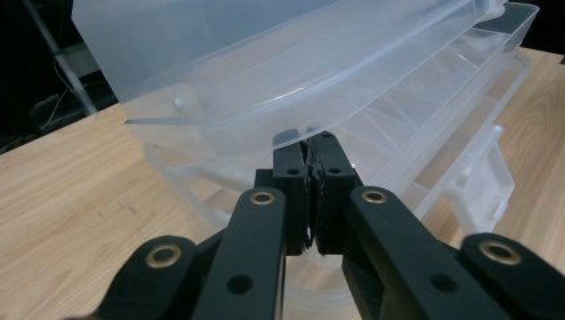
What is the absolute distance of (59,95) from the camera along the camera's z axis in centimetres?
168.0

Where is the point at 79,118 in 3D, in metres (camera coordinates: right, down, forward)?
(-1.123, -0.234, 1.585)

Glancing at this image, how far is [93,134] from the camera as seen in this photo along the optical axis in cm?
40.3

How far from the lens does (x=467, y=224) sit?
7.94 inches

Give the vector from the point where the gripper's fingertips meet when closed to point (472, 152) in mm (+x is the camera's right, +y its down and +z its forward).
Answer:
(118, -7, 82)

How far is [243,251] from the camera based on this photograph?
6.0 centimetres

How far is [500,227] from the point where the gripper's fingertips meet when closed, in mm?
253

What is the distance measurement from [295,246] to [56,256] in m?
0.285

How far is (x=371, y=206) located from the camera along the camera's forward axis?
0.074 metres

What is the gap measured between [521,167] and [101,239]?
0.446 meters

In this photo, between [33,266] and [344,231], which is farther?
[33,266]

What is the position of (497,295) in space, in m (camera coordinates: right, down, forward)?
(0.039, 0.025, 0.052)

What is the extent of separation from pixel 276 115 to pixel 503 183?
21.3cm

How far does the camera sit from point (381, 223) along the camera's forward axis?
67 millimetres

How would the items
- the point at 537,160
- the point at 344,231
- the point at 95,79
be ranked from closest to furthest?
the point at 344,231 < the point at 537,160 < the point at 95,79

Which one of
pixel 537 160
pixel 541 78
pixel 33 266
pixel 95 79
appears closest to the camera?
pixel 33 266

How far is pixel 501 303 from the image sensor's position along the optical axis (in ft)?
0.169

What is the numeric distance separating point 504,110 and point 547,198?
156 millimetres

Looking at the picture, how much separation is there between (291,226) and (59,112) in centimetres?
201.6

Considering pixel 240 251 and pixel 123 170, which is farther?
pixel 123 170

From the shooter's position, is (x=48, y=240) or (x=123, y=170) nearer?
(x=48, y=240)

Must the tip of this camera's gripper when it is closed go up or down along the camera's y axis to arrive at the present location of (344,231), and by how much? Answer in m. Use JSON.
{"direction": "down", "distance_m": 0.020}

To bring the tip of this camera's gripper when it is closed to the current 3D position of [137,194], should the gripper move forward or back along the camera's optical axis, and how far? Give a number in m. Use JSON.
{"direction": "forward", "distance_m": 0.206}

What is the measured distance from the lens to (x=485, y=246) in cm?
6.0

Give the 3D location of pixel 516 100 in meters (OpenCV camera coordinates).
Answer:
(0.332, -0.085, 0.407)

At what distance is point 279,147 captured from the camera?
10.8cm

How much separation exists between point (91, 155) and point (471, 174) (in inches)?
16.20
